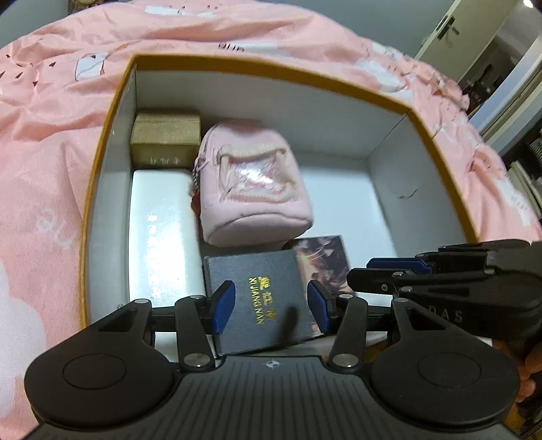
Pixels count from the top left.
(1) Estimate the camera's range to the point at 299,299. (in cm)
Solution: 18.9 centimeters
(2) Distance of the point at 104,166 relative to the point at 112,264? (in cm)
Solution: 5.6 centimeters
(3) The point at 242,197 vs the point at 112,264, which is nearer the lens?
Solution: The point at 112,264
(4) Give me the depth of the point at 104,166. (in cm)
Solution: 10.8 centimeters
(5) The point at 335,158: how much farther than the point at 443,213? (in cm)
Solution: 9.3 centimeters
